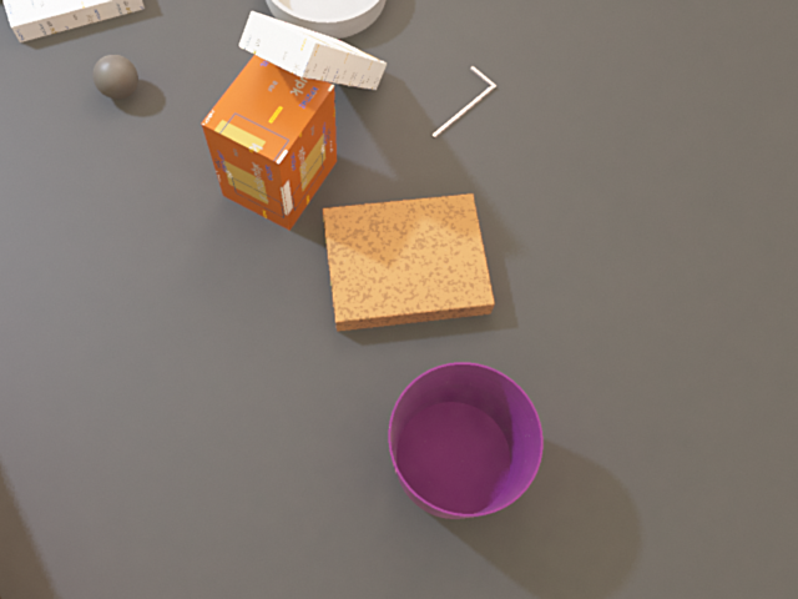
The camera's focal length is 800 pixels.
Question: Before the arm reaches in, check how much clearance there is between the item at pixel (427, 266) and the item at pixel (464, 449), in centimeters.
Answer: 7.0

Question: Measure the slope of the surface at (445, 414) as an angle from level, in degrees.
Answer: 0

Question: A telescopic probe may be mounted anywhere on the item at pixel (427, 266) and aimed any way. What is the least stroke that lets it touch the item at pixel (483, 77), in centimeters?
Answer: 7.5

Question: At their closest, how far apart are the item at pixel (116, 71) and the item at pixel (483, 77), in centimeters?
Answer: 27.9

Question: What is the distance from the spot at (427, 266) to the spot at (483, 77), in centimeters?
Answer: 22.2

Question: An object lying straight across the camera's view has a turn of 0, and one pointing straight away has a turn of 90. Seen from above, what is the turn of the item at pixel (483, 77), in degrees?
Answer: 45

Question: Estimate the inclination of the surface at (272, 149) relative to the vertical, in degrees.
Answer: 90

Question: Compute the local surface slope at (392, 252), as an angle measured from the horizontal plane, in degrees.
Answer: 0

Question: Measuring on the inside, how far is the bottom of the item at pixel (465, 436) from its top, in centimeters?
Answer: 7.7

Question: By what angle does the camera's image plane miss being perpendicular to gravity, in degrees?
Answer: 22

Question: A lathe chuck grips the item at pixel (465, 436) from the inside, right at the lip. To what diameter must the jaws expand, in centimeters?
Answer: 10.8

